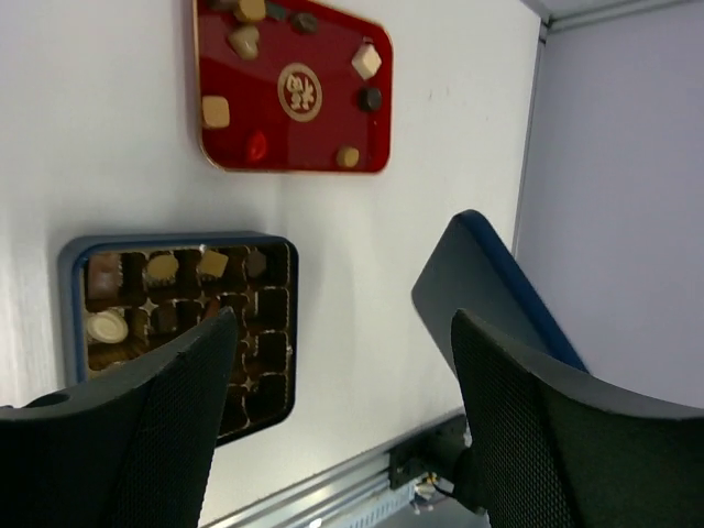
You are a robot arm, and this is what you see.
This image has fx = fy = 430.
open gripper how much for the cream cube at pixel (367, 61), in inches? Answer: About 1.2 inches.
How much distance separates the camera from the tan round at pixel (162, 268), in inches? Answer: I'd say 14.0 inches.
